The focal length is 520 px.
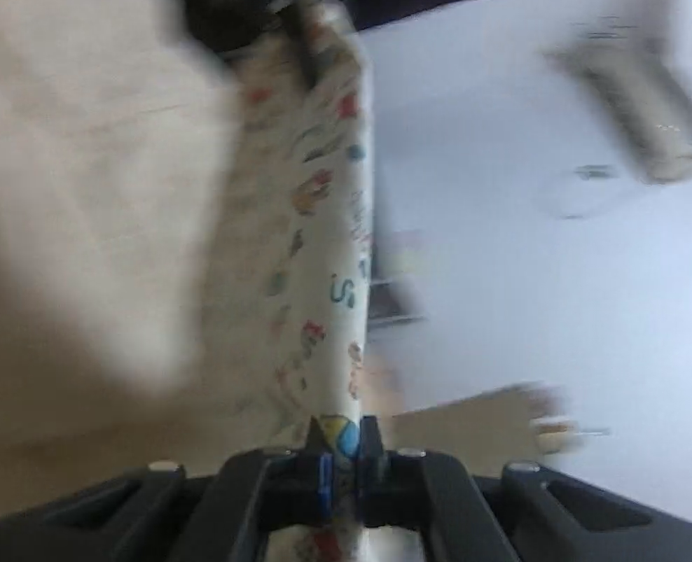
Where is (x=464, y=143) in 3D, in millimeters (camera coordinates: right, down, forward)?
(620, -732, 2637)

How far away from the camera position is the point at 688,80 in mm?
2168

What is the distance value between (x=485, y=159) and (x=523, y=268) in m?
0.663

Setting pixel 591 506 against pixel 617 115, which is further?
pixel 617 115

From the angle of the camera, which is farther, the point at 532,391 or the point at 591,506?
the point at 532,391

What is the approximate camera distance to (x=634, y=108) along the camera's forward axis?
7.450 ft

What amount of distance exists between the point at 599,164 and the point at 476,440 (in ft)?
5.166

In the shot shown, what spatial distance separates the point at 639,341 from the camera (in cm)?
187.2

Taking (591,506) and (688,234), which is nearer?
(591,506)

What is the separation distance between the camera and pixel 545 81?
267.9cm

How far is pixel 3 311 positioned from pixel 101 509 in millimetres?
346

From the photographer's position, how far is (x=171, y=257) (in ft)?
2.597

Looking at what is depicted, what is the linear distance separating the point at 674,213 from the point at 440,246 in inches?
45.38

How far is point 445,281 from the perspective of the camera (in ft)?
7.514

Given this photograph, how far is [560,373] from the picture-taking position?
1.926 meters

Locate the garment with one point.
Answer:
(326,215)

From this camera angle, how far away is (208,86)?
112.6 cm

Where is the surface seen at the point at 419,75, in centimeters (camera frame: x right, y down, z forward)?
(39.7, -112.6, 266.8)
